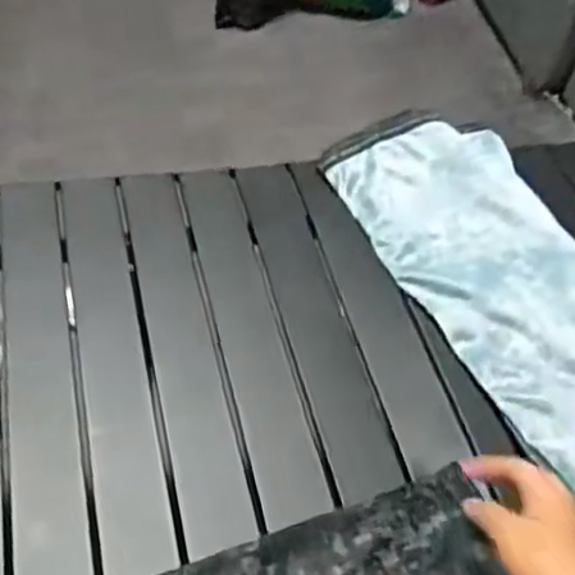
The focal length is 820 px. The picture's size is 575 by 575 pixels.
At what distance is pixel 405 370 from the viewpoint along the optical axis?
0.695 metres

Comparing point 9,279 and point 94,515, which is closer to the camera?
point 94,515

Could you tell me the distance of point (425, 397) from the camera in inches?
26.69

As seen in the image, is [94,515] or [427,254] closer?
[94,515]

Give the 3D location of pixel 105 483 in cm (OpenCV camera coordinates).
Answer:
(-13.3, 14.3, 58.7)

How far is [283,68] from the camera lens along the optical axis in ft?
6.111

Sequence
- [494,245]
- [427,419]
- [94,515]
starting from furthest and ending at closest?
1. [494,245]
2. [427,419]
3. [94,515]

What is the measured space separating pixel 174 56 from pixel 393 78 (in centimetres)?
50.0

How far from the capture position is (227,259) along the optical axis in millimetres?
750

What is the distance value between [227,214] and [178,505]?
30.7cm

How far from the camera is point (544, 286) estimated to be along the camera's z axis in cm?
72.4

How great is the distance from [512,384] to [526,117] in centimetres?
121.1

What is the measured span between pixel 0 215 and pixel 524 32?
4.525 ft

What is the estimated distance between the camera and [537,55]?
1769 mm

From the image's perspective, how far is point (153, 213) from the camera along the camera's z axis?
0.776 metres

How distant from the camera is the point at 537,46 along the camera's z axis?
176.4 centimetres

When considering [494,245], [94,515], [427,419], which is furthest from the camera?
[494,245]

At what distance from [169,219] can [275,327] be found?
15.8 centimetres

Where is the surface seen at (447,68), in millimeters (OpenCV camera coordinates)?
(353, -489, 1875)

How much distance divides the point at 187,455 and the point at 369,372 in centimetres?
17.4

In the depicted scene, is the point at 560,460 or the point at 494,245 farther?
the point at 494,245

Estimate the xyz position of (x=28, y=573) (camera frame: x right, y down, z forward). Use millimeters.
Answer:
(-173, 191, 534)

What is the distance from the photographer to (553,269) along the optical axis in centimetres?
74.2
